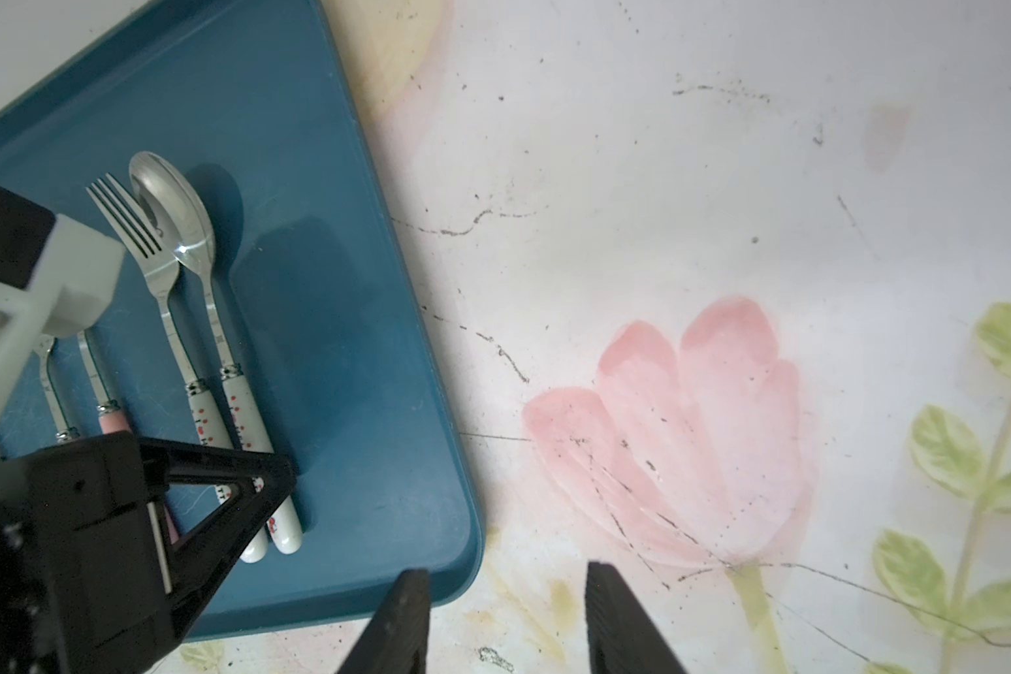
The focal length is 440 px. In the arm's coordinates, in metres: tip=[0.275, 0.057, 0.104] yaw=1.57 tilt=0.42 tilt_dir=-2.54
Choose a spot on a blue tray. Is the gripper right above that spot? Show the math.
Blue tray: at (210, 83)
Where the gripper would land: (559, 446)
Error right in the image ≈ -0.159 m
Error up in the image ≈ 0.145 m
Image right, in the arm's axes = (cos(yaw), sin(yaw)) = (cos(1.57), sin(1.57)) = (0.001, 1.000)
Image up, in the arm's axes = (-sin(yaw), cos(yaw)) = (-1.000, 0.001)
Move = error right × image right + error up × image up = -0.159 × (0.001, 1.000) + 0.145 × (-1.000, 0.001) = (-0.145, -0.159) m
New position = tip + move = (0.275, 0.057) + (-0.145, -0.159) = (0.130, -0.102) m
Length of the move = √((-0.145)² + (-0.159)²) = 0.215 m
Lined up (within 0.02 m)? 0.215 ≥ 0.02, so no
